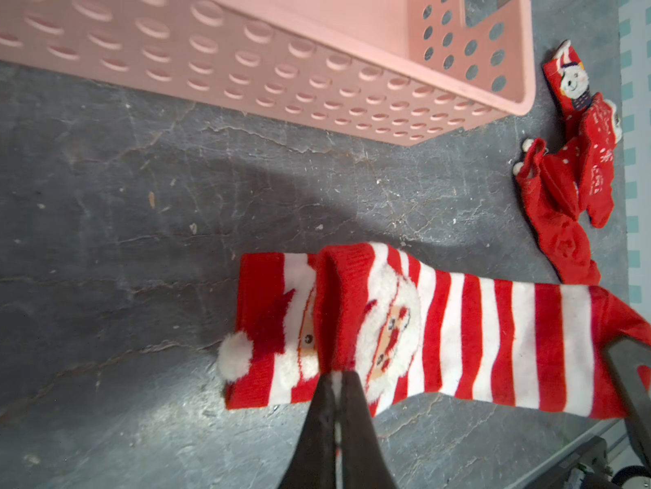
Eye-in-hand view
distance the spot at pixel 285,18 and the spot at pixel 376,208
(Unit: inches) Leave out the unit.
5.2
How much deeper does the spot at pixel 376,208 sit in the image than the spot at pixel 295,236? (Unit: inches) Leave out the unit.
1.2
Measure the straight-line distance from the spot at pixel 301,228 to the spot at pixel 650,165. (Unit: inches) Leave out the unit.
27.1
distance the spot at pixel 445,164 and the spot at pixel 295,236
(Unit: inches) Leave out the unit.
6.0
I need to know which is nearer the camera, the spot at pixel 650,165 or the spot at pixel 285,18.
spot at pixel 285,18
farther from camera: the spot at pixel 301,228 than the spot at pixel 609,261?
no
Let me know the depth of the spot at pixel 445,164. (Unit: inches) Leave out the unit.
9.1
